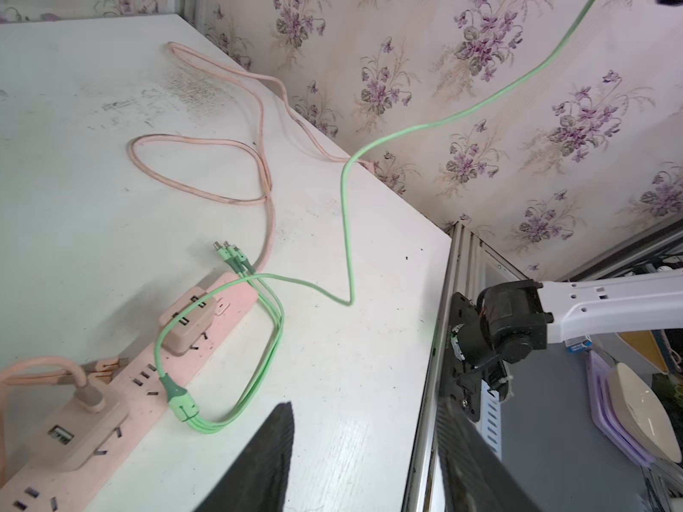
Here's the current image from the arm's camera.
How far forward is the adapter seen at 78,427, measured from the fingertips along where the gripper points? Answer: 1.9 in
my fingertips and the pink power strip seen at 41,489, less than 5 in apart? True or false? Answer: false
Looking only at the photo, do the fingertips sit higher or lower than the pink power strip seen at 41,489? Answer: higher
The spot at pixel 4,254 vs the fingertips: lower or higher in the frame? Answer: higher
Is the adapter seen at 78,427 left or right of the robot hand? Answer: left
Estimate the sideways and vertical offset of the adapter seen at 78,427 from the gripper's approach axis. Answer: 6.9 in left; 3.1 in down
